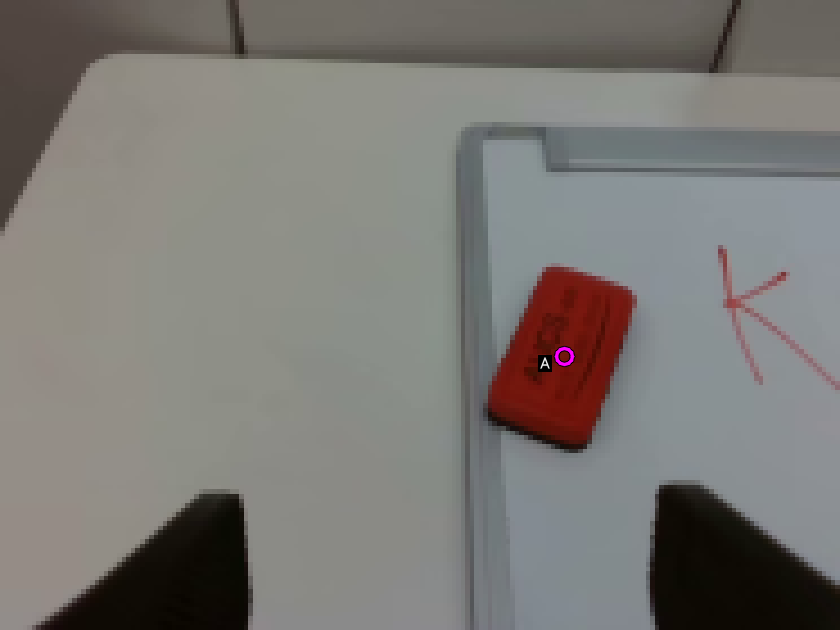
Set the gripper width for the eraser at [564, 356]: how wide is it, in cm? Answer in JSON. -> {"answer_cm": 5.6}
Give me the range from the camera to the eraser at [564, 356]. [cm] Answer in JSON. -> {"answer_cm": 43.7}
